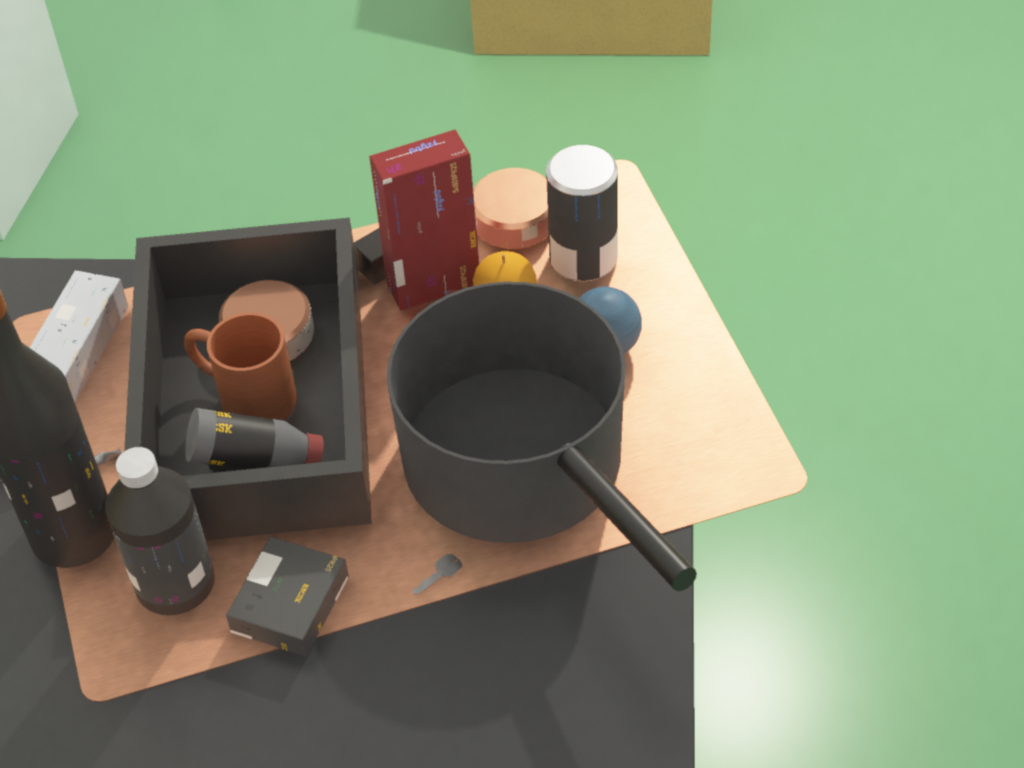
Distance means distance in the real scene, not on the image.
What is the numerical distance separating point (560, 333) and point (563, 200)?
131 millimetres

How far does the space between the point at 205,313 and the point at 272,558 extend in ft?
1.036

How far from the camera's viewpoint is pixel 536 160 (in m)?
3.008

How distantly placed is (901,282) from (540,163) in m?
0.626

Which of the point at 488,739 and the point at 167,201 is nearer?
the point at 488,739

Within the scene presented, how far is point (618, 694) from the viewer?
4.753ft

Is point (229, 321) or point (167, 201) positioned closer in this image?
point (229, 321)

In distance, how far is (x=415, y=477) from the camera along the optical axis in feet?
5.060

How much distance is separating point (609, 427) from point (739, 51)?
1804 mm

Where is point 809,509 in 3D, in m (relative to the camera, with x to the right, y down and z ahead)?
(0.415, 0.175, 2.531)

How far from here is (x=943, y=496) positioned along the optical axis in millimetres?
2535

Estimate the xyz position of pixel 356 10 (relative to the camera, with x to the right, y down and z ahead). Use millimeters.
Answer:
(-281, -675, 3280)

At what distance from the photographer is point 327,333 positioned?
1.704 metres

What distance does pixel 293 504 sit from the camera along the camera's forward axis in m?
1.533

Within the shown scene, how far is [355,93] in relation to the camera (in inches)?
123.42

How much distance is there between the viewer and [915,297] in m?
2.776

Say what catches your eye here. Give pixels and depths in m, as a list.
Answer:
- can [582, 212]: 1.661 m
- box [426, 218]: 1.646 m

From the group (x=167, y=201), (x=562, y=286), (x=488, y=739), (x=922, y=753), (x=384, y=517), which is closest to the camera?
(x=488, y=739)
